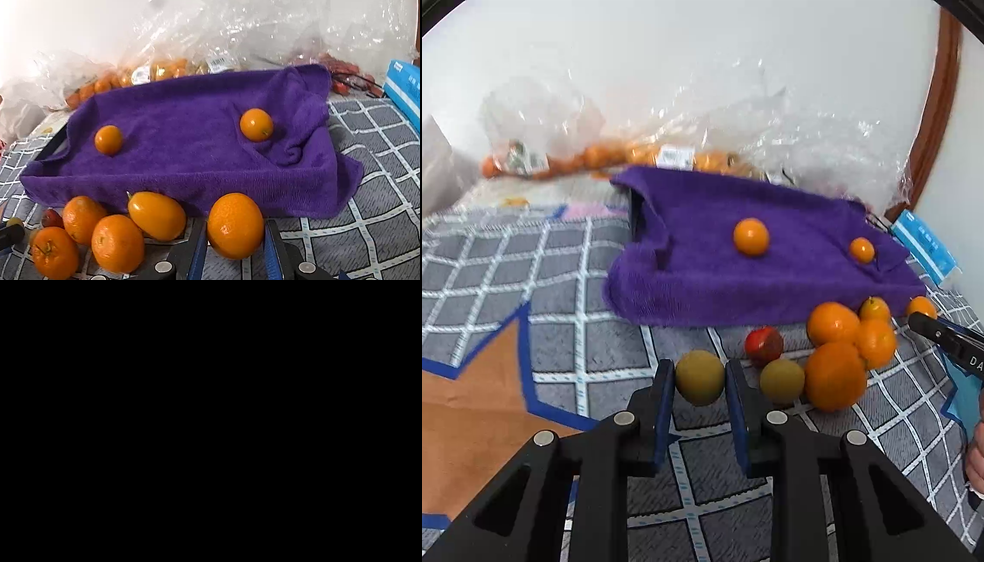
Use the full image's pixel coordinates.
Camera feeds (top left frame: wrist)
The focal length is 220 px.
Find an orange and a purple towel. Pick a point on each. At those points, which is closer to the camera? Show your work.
Orange: pixel (236, 225), depth ≈ 10.4 cm
Purple towel: pixel (189, 155), depth ≈ 20.9 cm
Compare the depths: 10.4 < 20.9
Answer: orange
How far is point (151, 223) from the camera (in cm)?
13.2
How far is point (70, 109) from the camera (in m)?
0.38
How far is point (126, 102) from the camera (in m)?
0.30
